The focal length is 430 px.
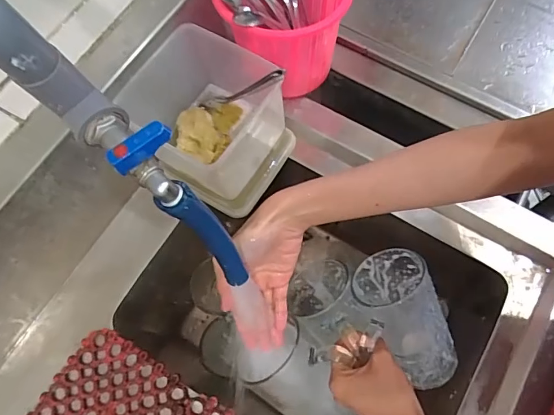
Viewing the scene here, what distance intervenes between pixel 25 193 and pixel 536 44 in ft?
2.19

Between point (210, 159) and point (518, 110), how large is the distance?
41.2cm

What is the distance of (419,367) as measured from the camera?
1.592ft

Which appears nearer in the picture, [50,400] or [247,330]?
[247,330]

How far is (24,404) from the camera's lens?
54.2 cm

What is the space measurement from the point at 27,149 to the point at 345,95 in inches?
16.57

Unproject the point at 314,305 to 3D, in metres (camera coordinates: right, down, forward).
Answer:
(0.052, 0.128, 0.564)

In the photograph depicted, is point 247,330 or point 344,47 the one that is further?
point 344,47

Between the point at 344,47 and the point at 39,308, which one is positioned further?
the point at 344,47

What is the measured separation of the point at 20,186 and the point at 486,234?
0.51 meters

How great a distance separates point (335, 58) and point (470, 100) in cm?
20.2

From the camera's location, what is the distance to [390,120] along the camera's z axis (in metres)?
0.64

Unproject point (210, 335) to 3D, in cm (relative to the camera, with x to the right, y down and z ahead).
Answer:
(-9.8, 19.7, 68.5)

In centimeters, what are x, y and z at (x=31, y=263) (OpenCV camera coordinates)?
(-26.2, 6.0, 49.9)

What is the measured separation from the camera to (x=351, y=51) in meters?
0.62

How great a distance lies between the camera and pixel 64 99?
10.42 inches

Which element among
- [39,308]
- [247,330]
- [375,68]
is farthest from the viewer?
[375,68]

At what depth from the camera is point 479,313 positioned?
23.56 inches

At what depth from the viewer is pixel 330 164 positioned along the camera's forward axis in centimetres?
57.7

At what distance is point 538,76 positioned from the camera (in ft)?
1.85

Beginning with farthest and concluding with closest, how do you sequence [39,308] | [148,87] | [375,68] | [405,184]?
[375,68] → [39,308] → [148,87] → [405,184]

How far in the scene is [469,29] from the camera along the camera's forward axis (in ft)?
1.98

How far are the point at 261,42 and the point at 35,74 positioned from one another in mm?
290
